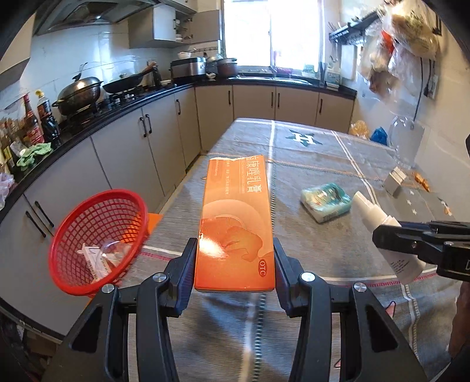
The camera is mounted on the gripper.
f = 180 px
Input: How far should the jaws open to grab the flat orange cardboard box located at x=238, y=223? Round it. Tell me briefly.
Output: roughly 5cm
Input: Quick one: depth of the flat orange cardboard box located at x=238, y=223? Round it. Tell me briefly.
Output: Around 11cm.
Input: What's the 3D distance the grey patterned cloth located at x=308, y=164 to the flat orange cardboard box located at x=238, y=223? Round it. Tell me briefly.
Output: Just about 30cm.
